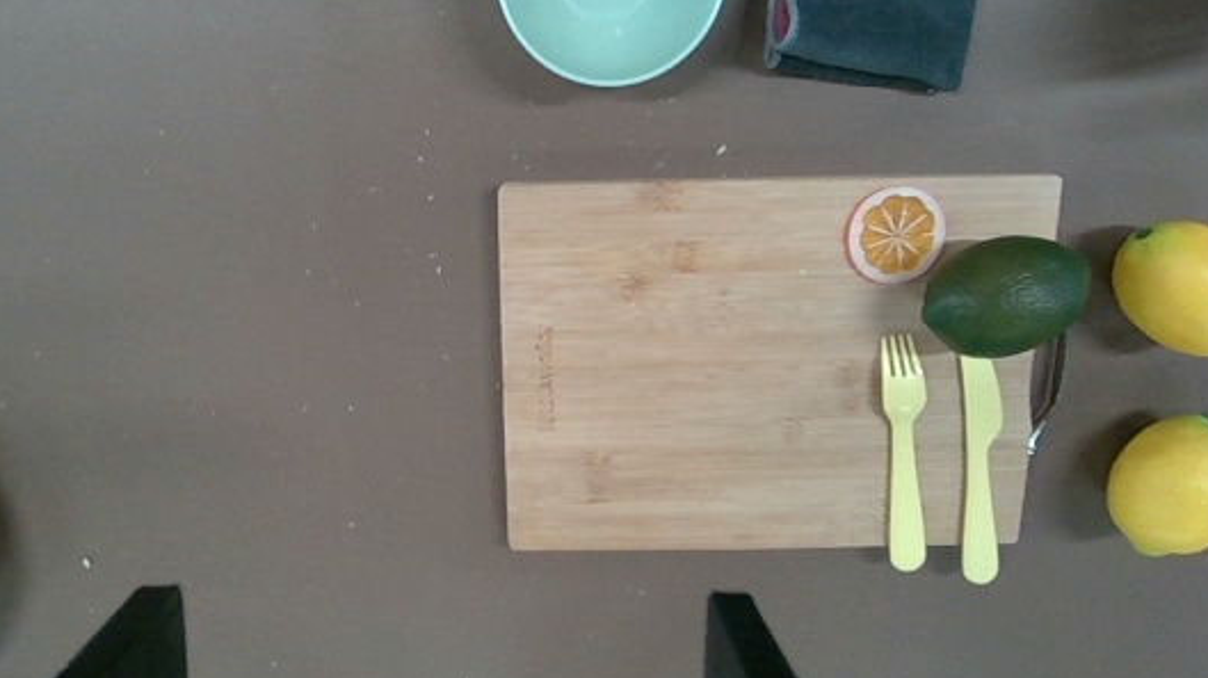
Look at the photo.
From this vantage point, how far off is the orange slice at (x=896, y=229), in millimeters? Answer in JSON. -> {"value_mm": 513}
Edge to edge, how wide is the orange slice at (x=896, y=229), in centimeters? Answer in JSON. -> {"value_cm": 5.5}
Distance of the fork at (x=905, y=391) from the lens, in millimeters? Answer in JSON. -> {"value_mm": 529}
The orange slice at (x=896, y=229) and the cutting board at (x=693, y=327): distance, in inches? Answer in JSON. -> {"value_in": 5.1}
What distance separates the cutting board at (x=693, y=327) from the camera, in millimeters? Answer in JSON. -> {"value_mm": 536}
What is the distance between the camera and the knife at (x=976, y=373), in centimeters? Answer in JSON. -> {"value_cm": 53.3}
